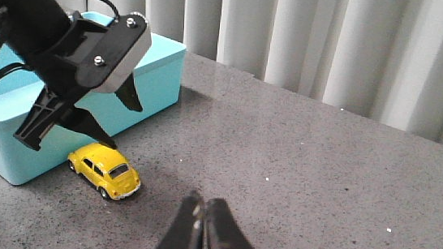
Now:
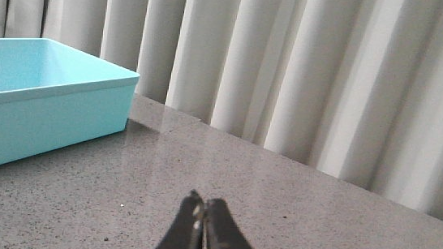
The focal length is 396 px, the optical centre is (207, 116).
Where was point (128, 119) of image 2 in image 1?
[181, 87]
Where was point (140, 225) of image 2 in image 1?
hidden
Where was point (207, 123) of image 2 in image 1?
[261, 79]
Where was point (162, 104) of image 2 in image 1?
[213, 60]
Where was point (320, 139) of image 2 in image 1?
[384, 90]
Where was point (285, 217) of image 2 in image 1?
[346, 189]
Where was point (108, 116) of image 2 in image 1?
[160, 93]
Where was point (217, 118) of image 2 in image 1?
[270, 71]
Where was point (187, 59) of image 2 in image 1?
[233, 14]
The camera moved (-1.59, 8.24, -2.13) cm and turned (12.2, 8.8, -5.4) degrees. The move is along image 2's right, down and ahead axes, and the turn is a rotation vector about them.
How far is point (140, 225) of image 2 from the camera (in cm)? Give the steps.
Same point in image 1: hidden, so can't triangulate
Estimated depth: about 44.0 cm
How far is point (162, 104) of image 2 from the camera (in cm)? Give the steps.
Same point in image 1: (213, 60)
Lens distortion: small
Corrected for the turn = (213, 60) rotated by (-12.2, -8.8, 5.4) degrees = (153, 143)
Disparity in y = 143 - 104 = 39 px
Pixels from centre = 143 - 116 = 27 px
Depth = (focal length * move down - pixels from centre * move ahead) / disparity = (396 * 8.24 - 27 * (-2.13)) / 39 = (3263.04 - (-57.51)) / 39 = 3320.55 / 39 = 85.1 cm
